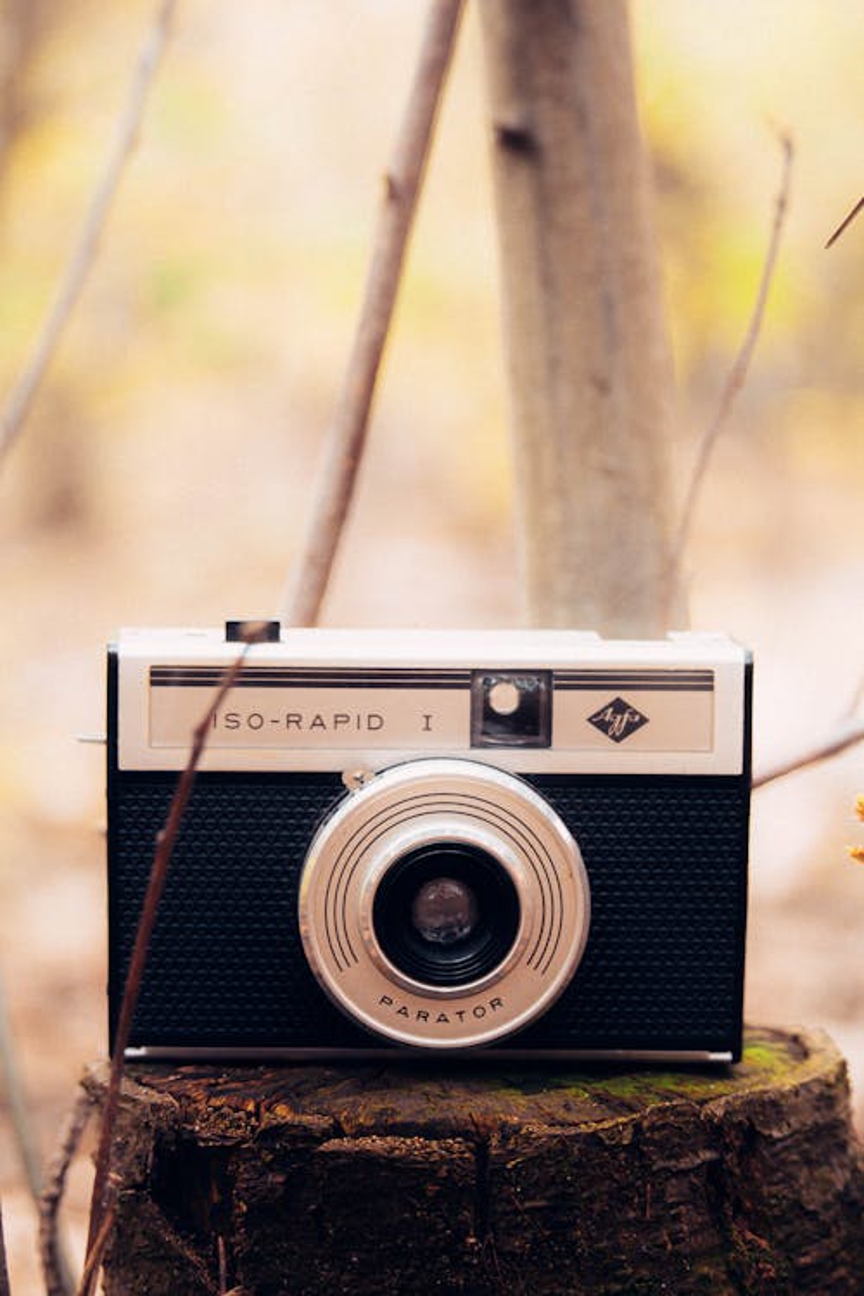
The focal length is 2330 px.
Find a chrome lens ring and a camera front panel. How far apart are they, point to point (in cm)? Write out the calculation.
Chrome lens ring: at (465, 828), depth ≈ 40.4 cm
Camera front panel: at (285, 813), depth ≈ 41.1 cm
Gap in the image plane ≈ 3.2 cm
Depth gap = 41.1 − 40.4 = 0.7 cm
Distance = √(gap in the image plane² + depth gap²) = √(3.2² + 0.7²) = 3.3 cm
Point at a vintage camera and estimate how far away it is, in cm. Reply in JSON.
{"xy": [434, 845], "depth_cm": 40.4}
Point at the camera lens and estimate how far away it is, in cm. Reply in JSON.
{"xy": [446, 914], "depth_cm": 41.5}
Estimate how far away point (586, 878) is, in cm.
40.9
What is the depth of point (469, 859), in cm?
40.8
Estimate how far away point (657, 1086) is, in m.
0.411
